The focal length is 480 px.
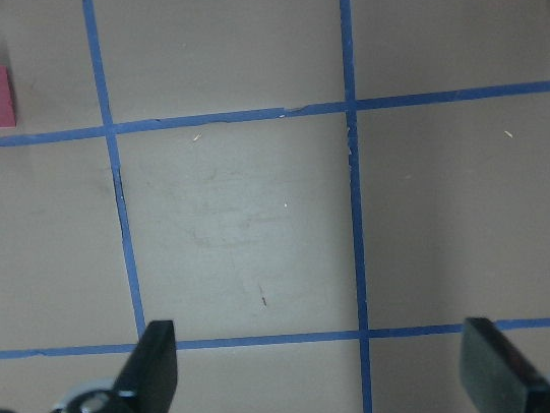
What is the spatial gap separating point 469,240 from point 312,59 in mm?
238

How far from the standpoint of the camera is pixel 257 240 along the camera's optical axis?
49.3 cm

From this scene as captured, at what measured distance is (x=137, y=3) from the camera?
1.484 ft

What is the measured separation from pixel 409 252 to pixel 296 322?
141mm

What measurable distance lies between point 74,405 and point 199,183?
1.295 ft

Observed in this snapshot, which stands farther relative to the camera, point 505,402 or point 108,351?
point 108,351

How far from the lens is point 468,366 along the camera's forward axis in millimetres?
137

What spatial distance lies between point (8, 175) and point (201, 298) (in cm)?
23.8

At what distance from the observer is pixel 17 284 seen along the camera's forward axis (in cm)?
52.5

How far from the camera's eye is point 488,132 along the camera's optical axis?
452 millimetres

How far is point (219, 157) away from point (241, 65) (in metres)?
0.091

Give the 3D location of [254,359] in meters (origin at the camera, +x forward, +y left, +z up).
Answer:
(0.523, 0.022, -0.169)

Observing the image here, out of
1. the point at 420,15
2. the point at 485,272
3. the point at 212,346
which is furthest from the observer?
the point at 212,346

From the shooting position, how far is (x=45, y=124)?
484 millimetres

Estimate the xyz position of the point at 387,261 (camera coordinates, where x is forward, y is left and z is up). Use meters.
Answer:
(0.488, -0.116, -0.057)

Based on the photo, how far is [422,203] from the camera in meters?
0.472

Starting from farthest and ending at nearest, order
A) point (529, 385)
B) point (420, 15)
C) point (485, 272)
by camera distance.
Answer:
1. point (485, 272)
2. point (420, 15)
3. point (529, 385)

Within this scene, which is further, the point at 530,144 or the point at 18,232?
the point at 18,232

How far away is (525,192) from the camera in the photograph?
462mm

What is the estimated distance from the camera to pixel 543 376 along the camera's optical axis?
10.9 cm

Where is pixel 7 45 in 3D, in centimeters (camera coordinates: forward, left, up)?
(47.0, 26.1, 15.8)

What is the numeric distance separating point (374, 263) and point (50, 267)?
347 mm
